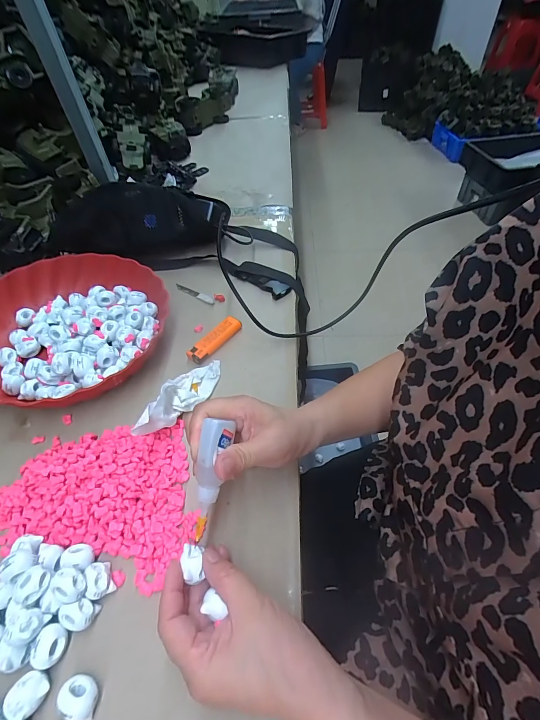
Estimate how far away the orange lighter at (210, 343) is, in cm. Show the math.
Edges: (190, 360), (238, 320)
Actual size ~ 8.1 cm
Apparent size = sqrt((238 - 190)**2 + (360 - 320)**2) = 62 px
Focal length ~ 340 px
Depth = focal length * actual size / apparent size = 340 * 8.1 / 62 = 44.4 cm
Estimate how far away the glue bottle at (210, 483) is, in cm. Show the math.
Edges: (220, 419), (195, 544)
Actual size ~ 10.0 cm
Apparent size = sqrt((220 - 195)**2 + (544 - 419)**2) = 127 px
Depth = focal length * actual size / apparent size = 340 * 10.0 / 127 = 26.8 cm
